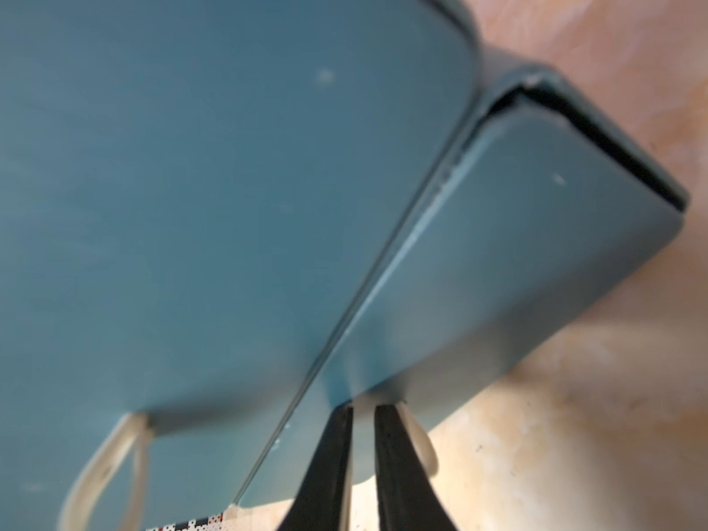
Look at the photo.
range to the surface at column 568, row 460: 0.090 m
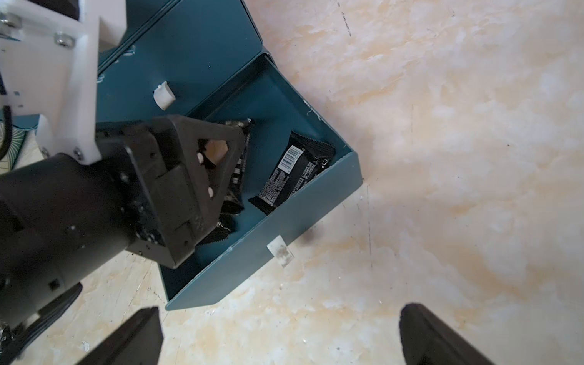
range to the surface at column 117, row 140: 0.115 m
